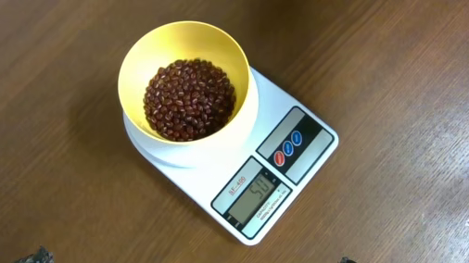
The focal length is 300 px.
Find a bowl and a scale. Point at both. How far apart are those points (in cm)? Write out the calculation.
Bowl: pixel (187, 40), depth ≈ 29.8 cm
Scale: pixel (245, 186), depth ≈ 30.8 cm
Gap across the image ≈ 15.7 cm
Depth gap = 30.8 − 29.8 = 1.0 cm
Straight-line distance = √(gap across the image² + depth gap²) = √(15.7² + 1.0²) = 15.7 cm
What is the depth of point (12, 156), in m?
0.359
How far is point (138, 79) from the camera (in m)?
0.301
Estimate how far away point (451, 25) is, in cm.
35.3
